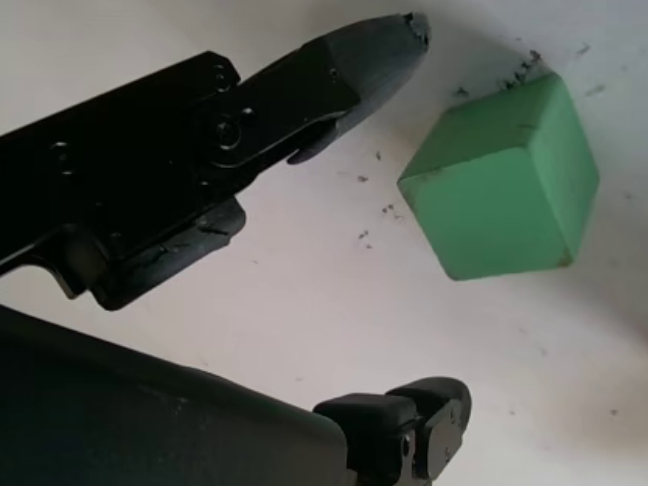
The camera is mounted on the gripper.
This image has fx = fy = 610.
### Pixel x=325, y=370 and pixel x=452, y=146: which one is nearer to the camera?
pixel x=452, y=146

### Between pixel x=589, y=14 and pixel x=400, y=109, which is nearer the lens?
pixel x=589, y=14

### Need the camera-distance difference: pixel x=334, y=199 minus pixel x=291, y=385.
-12.5 centimetres

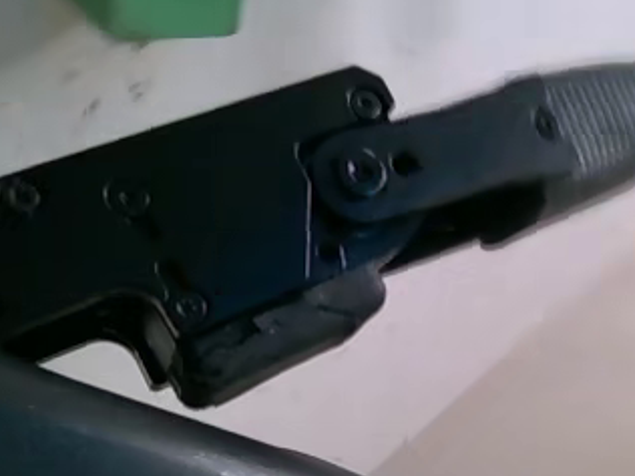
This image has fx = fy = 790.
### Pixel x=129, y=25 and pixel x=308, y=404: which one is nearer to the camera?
pixel x=129, y=25

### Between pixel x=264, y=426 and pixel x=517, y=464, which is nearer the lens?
pixel x=264, y=426

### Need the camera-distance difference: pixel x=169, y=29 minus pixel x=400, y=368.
-34.0 centimetres

